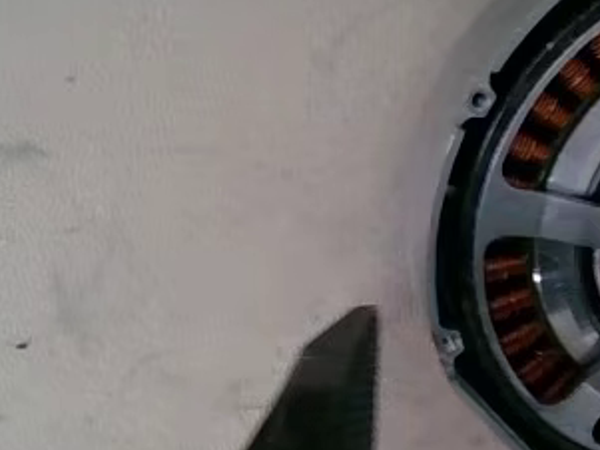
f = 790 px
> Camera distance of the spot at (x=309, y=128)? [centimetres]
approx. 14 centimetres
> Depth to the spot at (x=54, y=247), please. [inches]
approx. 6 inches
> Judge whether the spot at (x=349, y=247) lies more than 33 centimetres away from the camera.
no
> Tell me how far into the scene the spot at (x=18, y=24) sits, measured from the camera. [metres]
approx. 0.13 metres
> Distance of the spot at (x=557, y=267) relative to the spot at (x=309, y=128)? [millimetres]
approx. 50 millimetres
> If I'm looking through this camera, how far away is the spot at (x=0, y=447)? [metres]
approx. 0.16 metres
